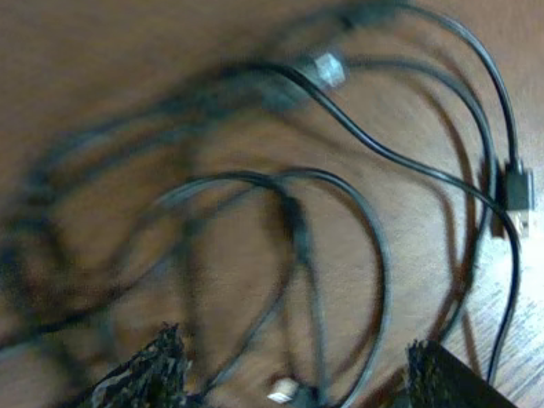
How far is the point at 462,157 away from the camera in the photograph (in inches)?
7.47

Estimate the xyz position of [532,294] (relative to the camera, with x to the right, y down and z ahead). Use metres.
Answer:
(0.119, 0.041, 0.195)

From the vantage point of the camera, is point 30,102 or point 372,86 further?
point 372,86

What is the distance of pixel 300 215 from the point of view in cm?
17.7

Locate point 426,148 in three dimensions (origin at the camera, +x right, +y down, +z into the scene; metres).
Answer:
(0.066, -0.024, 0.187)

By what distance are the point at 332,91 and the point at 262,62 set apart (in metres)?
0.030

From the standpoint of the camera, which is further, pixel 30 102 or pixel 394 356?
pixel 394 356

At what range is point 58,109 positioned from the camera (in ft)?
0.537

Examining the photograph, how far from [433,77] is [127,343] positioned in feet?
0.532

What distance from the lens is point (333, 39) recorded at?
181mm

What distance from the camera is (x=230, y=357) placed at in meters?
0.172

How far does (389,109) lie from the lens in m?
0.184

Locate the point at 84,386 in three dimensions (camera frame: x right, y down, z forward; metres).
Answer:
(-0.066, 0.065, 0.164)

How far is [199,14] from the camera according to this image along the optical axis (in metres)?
0.172

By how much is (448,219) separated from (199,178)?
4.18 inches

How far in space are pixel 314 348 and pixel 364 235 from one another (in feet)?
0.162

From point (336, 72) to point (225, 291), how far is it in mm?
98

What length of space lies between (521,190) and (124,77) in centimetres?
16.9

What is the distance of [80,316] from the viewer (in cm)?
16.4

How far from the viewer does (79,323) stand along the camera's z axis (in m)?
0.164
